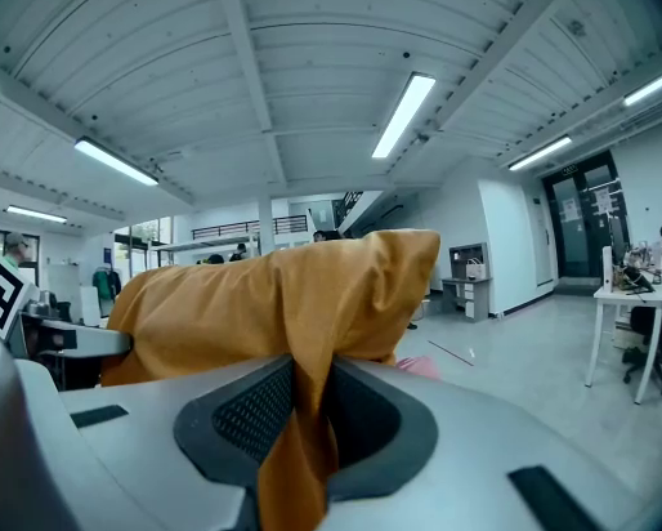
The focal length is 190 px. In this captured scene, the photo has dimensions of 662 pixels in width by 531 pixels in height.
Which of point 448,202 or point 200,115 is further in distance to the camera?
point 448,202

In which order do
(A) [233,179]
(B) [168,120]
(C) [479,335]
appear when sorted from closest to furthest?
(B) [168,120] < (C) [479,335] < (A) [233,179]

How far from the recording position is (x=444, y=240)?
389.5cm

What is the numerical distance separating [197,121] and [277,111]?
0.866 meters

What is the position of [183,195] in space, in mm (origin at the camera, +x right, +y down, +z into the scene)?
(-2650, -1266, 2819)

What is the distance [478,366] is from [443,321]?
1597mm

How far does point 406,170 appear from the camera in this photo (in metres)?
3.024

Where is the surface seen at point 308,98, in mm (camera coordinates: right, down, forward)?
(-190, -1646, 1543)

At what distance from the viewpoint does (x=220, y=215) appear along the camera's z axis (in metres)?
5.636

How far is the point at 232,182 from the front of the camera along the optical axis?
2.954 metres

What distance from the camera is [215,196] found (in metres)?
3.167

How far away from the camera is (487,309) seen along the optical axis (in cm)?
286.5

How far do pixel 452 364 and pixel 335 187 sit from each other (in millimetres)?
3201

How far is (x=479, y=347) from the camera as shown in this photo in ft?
6.812

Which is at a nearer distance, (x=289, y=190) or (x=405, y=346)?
(x=405, y=346)

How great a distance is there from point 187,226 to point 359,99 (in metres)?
7.088

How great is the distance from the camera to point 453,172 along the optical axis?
128.84 inches

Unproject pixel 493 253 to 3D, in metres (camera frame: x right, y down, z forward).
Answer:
(2.753, -0.180, 2.805)

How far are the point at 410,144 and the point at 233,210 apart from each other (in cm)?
542.1

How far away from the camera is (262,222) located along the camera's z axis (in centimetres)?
324.7

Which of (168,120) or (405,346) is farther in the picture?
(405,346)

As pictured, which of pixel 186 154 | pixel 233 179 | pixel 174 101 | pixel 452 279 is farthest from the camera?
pixel 452 279

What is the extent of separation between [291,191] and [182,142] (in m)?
1.947
